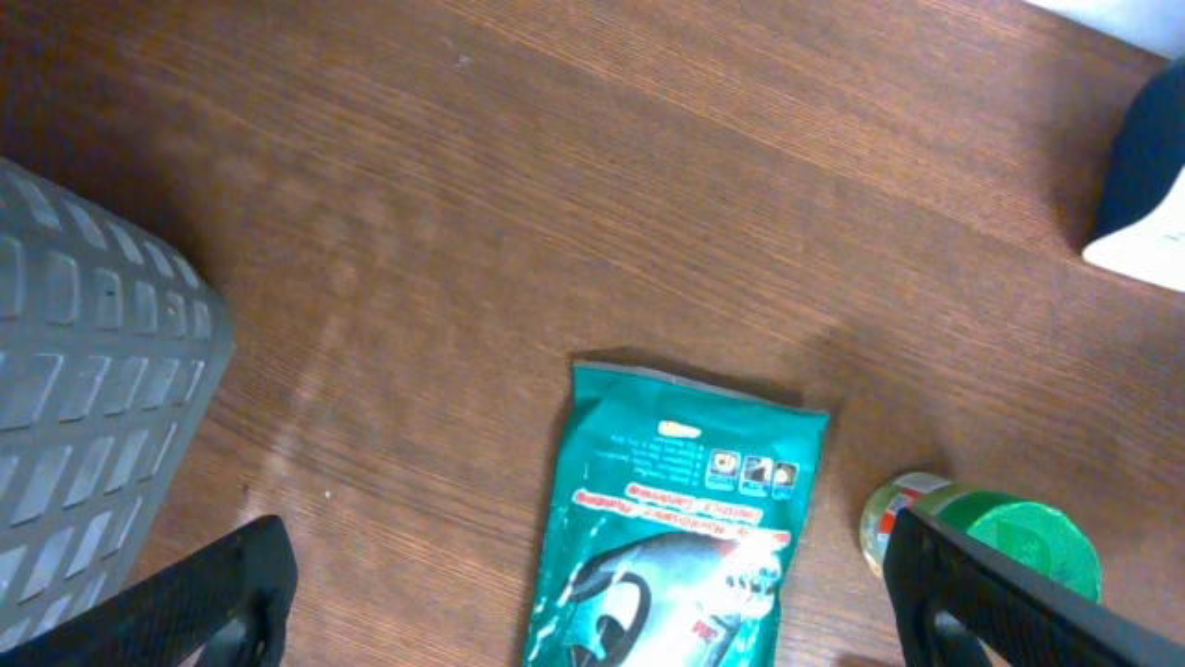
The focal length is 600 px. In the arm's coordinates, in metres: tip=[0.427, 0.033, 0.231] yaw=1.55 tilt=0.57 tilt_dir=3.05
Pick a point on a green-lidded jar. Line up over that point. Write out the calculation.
Green-lidded jar: at (1026, 528)
Spot straight below the gripper: (571, 444)
Error right in the image ≈ 0.196 m
Error up in the image ≈ -0.030 m
Image right, in the arm's axes = (cos(yaw), sin(yaw)) = (cos(1.55), sin(1.55)) = (0.021, 1.000)
Image up, in the arm's axes = (-sin(yaw), cos(yaw)) = (-1.000, 0.021)
Move = error right × image right + error up × image up = 0.196 × (0.021, 1.000) + (-0.030) × (-1.000, 0.021) = (0.034, 0.195) m
Goal = tip + move = (0.427, 0.033) + (0.034, 0.195) = (0.461, 0.228) m
Length of the move = √(0.034² + 0.195²) = 0.198 m
Lined up before moving (within 0.02 m)? 0.198 ≥ 0.02, so no
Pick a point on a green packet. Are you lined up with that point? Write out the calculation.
Green packet: at (689, 456)
Spot straight below the gripper: (571, 444)
Error right in the image ≈ 0.061 m
Error up in the image ≈ -0.006 m
Image right, in the arm's axes = (cos(yaw), sin(yaw)) = (cos(1.55), sin(1.55)) = (0.021, 1.000)
Image up, in the arm's axes = (-sin(yaw), cos(yaw)) = (-1.000, 0.021)
Move = error right × image right + error up × image up = 0.061 × (0.021, 1.000) + (-0.006) × (-1.000, 0.021) = (0.007, 0.061) m
Goal = tip + move = (0.427, 0.033) + (0.007, 0.061) = (0.434, 0.094) m
Length of the move = √(0.007² + 0.061²) = 0.061 m
Lined up (within 0.02 m)? 0.061 ≥ 0.02, so no
